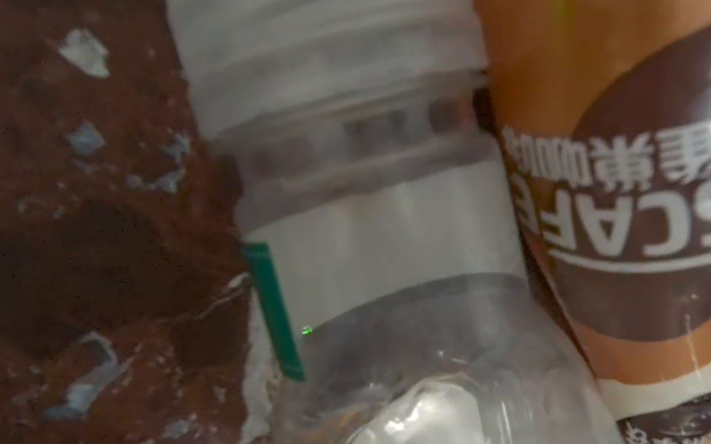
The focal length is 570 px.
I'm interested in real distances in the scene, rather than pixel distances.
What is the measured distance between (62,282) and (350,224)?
0.180 ft

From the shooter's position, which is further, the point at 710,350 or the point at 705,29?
the point at 710,350

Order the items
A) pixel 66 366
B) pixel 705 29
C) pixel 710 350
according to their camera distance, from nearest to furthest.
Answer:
1. pixel 705 29
2. pixel 710 350
3. pixel 66 366

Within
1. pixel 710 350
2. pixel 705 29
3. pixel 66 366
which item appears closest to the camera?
pixel 705 29

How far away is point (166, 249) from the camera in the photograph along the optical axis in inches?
4.21

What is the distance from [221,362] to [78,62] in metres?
0.050

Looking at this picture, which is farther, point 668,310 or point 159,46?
point 159,46

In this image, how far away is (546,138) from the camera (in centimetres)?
7.8

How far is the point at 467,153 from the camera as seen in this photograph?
0.079 metres

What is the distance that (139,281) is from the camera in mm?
107

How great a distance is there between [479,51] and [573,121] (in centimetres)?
1.5

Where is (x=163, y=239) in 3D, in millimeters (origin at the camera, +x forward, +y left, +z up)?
(106, 31, -4)

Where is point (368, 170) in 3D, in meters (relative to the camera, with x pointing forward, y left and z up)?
(0.076, -0.002, 0.006)

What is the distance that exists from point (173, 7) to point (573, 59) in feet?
0.164

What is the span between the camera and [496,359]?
0.251ft

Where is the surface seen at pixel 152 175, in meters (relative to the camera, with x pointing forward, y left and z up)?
(0.105, 0.032, 0.006)

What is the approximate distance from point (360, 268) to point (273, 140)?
0.018 metres

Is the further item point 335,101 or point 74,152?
point 74,152

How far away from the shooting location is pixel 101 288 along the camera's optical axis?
0.105 m

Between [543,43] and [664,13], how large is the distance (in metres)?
0.015

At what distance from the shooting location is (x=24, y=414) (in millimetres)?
106

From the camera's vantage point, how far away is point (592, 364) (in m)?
0.097

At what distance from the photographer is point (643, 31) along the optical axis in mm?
65
